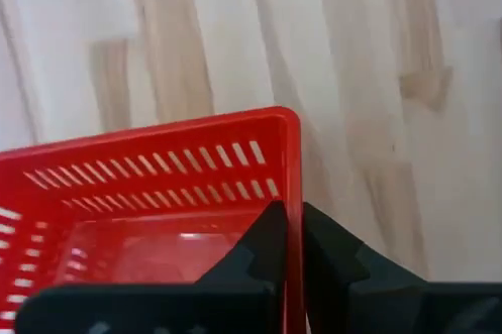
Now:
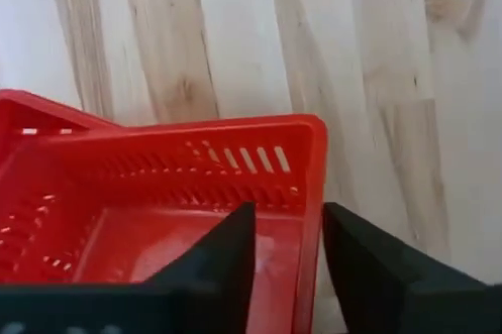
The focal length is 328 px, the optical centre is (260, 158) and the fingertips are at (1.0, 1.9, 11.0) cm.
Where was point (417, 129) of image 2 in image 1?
[397, 188]
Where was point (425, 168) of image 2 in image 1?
[406, 223]
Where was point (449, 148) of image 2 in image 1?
[427, 205]
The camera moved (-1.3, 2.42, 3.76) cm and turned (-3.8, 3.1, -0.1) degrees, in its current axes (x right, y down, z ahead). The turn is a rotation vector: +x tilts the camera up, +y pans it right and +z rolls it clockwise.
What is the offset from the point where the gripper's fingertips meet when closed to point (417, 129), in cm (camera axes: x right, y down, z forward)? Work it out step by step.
Match in image 1: (397, 188)
Lens distortion: small
With the camera's turn undone = (397, 188) rotated by (3.8, -3.1, 0.1) degrees = (376, 166)
Disparity in x = 376 - 417 = -41 px
Pixels from centre = 376 - 260 = 116 px
Depth = (focal length * move right - pixels from centre * move ahead) / disparity = (328 * (-1.3) - 116 * 3.76) / (-41) = (-426.4 - 436.16) / (-41) = -862.56 / (-41) = 21.0 cm
Right of the camera = (x - centre x) * depth / focal length = (417 - 260) * 21.0 / 328 = 10.1 cm
Down from the camera = (y - centre y) * depth / focal length = (129 - 158) * 21.0 / 328 = -1.9 cm
From the fingertips = (right, down, depth) - fingertips = (10.1, -1.9, 21.0) - (1.0, 1.9, 11.0) = (9.1, -3.8, 10.0) cm
Would the fingertips close on that exact spot? no
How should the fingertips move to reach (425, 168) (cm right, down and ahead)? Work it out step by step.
Match in image 1: (406, 223)
Lens distortion: small
With the camera's turn undone = (406, 223) rotated by (3.8, -3.1, 0.1) degrees = (384, 200)
Disparity in x = 384 - 425 = -41 px
Pixels from centre = 384 - 260 = 124 px
Depth = (focal length * move right - pixels from centre * move ahead) / disparity = (328 * (-1.3) - 124 * 3.76) / (-41) = (-426.4 - 466.24) / (-41) = -892.64 / (-41) = 21.8 cm
Right of the camera = (x - centre x) * depth / focal length = (425 - 260) * 21.8 / 328 = 11.0 cm
Down from the camera = (y - centre y) * depth / focal length = (168 - 158) * 21.8 / 328 = 0.7 cm
From the fingertips = (right, down, depth) - fingertips = (11.0, 0.7, 21.8) - (1.0, 1.9, 11.0) = (10.0, -1.2, 10.8) cm
Would the fingertips close on that exact spot? no
